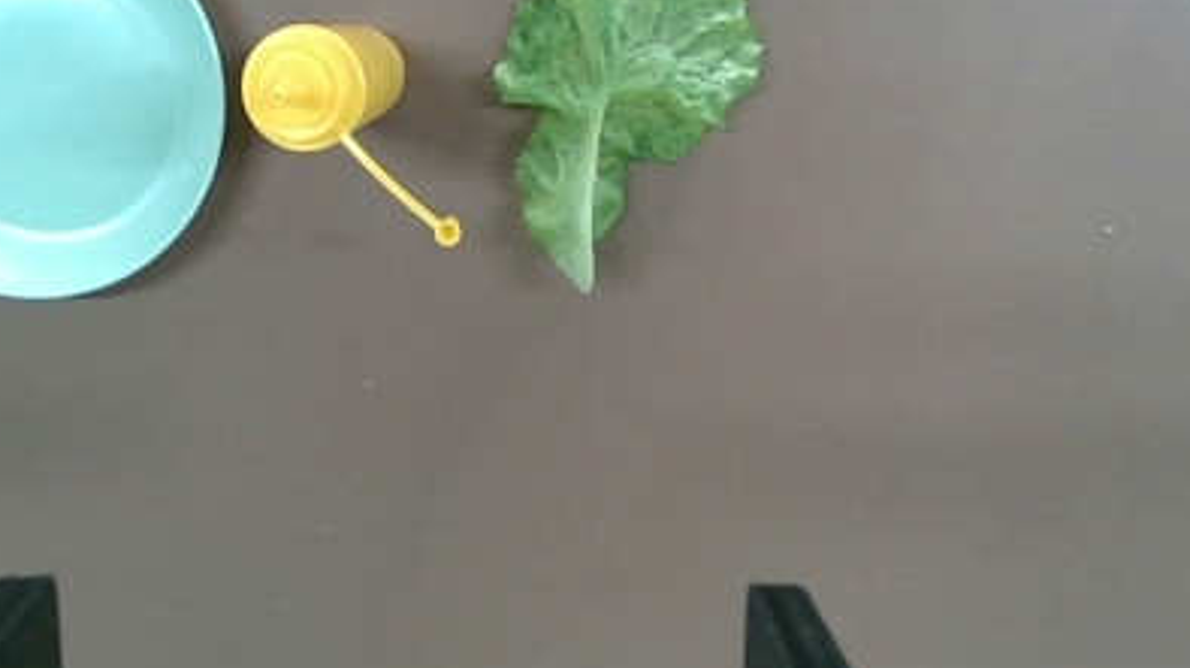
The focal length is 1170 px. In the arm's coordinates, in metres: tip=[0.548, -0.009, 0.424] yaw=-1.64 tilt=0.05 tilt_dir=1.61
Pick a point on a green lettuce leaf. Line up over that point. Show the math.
Green lettuce leaf: pixel (635, 46)
Going straight down, the gripper lands at: (503, 201)
Offset right in the picture ≈ 0.065 m
Offset up in the picture ≈ 0.076 m
Picture right, in the arm's axes = (cos(yaw), sin(yaw)) = (cos(-1.64), sin(-1.64)) = (-0.069, -0.998)
Picture up, in the arm's axes = (-sin(yaw), cos(yaw)) = (0.998, -0.069)
Move = offset right * picture right + offset up * picture up = 0.065 * (-0.069, -0.998) + 0.076 * (0.998, -0.069) = (0.071, -0.070) m
New position = tip + move = (0.548, -0.009) + (0.071, -0.070) = (0.619, -0.079) m
Length of the move = sqrt(0.071^2 + (-0.070)^2) = 0.100 m
Lined up to begin with (within 0.02 m)? 0.100 >= 0.02, so no
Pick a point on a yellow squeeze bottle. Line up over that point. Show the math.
Yellow squeeze bottle: pixel (318, 83)
Going straight down, the gripper lands at: (503, 201)
Offset right in the picture ≈ -0.063 m
Offset up in the picture ≈ 0.065 m
Picture right, in the arm's axes = (cos(yaw), sin(yaw)) = (cos(-1.64), sin(-1.64)) = (-0.069, -0.998)
Picture up, in the arm's axes = (-sin(yaw), cos(yaw)) = (0.998, -0.069)
Move = offset right * picture right + offset up * picture up = -0.063 * (-0.069, -0.998) + 0.065 * (0.998, -0.069) = (0.069, 0.058) m
New position = tip + move = (0.548, -0.009) + (0.069, 0.058) = (0.617, 0.049) m
Length of the move = sqrt(0.069^2 + 0.058^2) = 0.090 m
Lined up to begin with (within 0.02 m)? 0.090 >= 0.02, so no
